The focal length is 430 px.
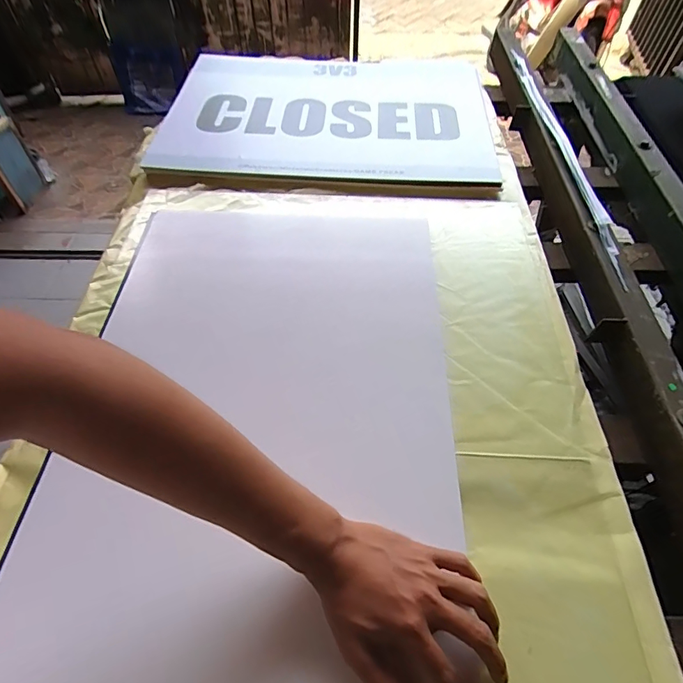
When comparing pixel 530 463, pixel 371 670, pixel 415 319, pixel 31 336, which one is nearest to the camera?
pixel 31 336

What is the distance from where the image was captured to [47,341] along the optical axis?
0.242 m

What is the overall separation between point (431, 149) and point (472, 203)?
0.483 feet

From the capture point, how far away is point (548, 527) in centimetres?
41.3

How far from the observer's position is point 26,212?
203.4 centimetres

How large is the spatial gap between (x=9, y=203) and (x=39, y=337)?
7.295 feet

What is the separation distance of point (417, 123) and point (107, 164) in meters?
2.187

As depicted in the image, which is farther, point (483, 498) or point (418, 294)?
point (418, 294)

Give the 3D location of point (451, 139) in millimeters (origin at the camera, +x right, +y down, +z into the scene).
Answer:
(194, -354, 753)

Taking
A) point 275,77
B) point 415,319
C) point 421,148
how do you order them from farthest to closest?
point 275,77
point 421,148
point 415,319

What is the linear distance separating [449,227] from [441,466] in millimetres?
360

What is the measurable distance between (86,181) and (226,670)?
255.3 centimetres

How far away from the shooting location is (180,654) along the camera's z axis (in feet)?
1.155

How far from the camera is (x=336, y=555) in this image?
13.60 inches

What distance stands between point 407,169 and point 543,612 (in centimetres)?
63.0

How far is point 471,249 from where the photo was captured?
2.014 feet

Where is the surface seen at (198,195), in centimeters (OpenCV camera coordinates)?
(-22.9, -23.3, 68.6)

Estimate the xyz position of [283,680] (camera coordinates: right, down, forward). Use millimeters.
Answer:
(-46, 268, 339)

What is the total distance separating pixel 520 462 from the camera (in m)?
0.448

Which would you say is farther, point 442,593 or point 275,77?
point 275,77

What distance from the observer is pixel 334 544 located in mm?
349

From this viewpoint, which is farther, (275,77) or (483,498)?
(275,77)

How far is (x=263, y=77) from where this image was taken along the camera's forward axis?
0.856 m
